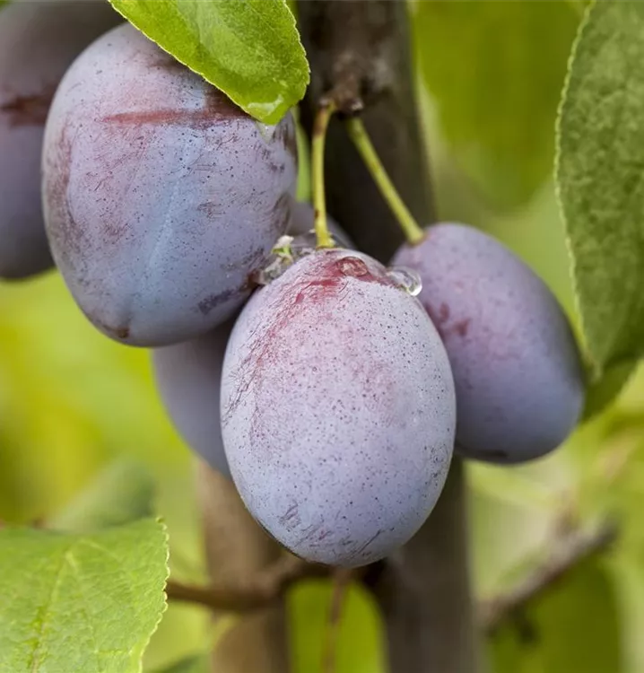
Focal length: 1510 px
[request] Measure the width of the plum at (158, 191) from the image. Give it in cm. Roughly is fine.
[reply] about 4 centimeters
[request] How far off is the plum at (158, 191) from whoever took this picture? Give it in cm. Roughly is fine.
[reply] about 22 centimeters
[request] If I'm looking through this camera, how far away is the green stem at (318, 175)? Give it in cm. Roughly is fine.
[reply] about 23 centimeters
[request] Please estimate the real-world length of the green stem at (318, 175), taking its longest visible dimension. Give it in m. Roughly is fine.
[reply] about 0.02 meters
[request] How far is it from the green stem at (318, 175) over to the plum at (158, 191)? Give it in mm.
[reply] about 26 millimeters
